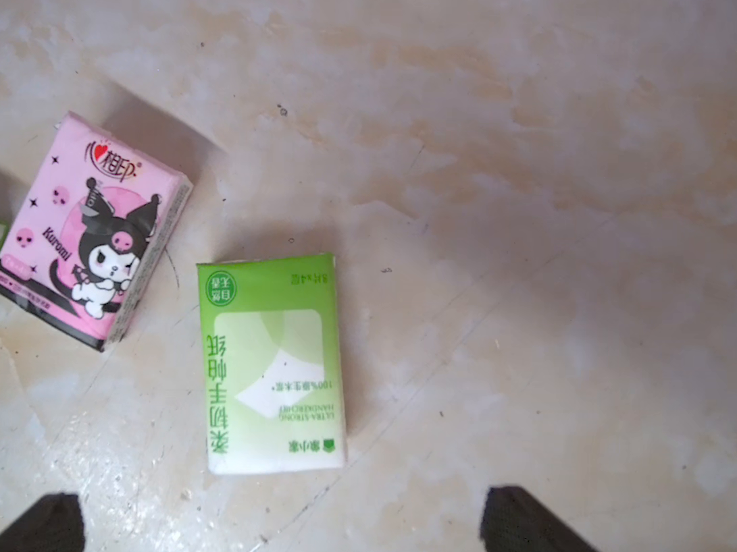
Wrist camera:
For this image, determine the depth of the spot at 480,224. No need to be exact.
Answer:
Roughly 8 inches.
For this image, determine the depth of the spot at 730,53. No need to be exact.
Answer:
Roughly 8 inches.
For this image, determine the depth of the spot at 459,453. No need to be exact.
Answer:
Roughly 8 inches.
For this image, determine the depth of the spot at 290,340. No need to be exact.
Answer:
Roughly 6 inches.
For this image, determine the depth of the spot at 72,81. No need to be exact.
Answer:
Roughly 7 inches.
For this image, determine the depth of the spot at 402,190. No need to be exact.
Answer:
Roughly 8 inches.
